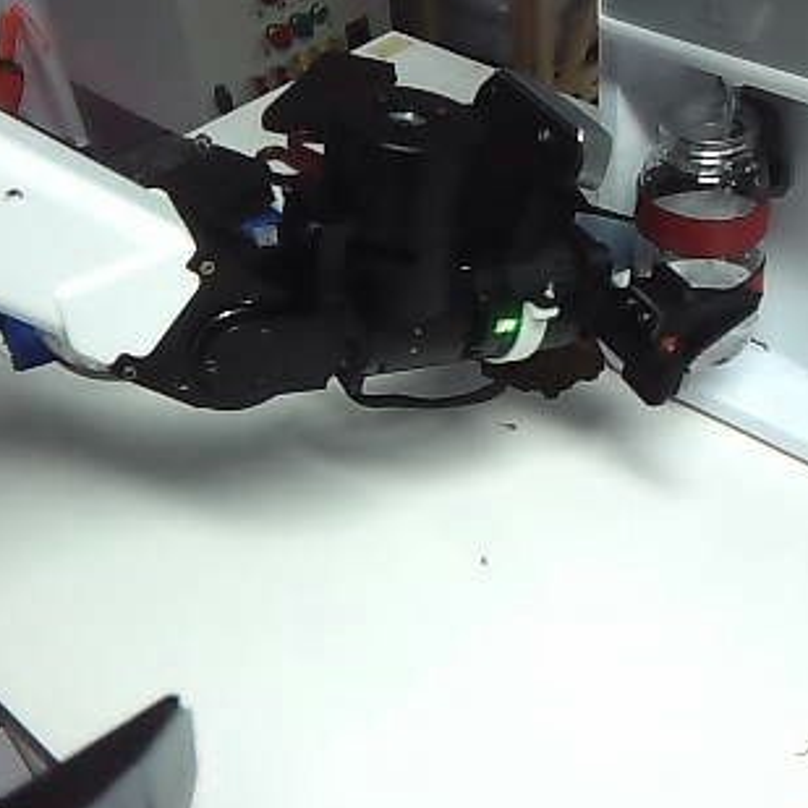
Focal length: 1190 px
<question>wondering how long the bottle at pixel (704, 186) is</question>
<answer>8.9 centimeters</answer>
